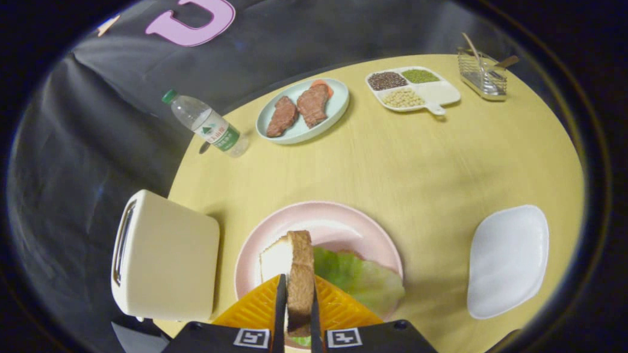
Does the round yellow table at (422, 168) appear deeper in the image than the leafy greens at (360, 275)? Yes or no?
yes
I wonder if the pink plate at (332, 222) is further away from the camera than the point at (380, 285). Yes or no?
yes
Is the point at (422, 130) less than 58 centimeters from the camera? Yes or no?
yes
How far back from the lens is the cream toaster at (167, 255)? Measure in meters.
Depth: 0.192 meters.
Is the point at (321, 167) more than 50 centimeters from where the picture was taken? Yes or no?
no
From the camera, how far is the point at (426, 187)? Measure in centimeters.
I'd say 21.8 centimeters.
